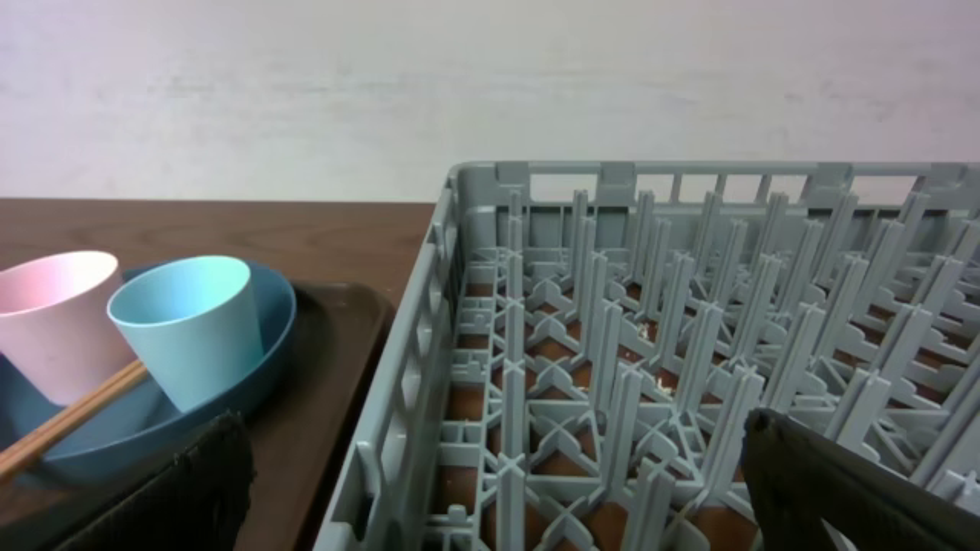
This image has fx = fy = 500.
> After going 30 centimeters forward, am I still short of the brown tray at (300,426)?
No
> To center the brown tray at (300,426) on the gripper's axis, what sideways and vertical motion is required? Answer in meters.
0.120 to the left, 0.151 down
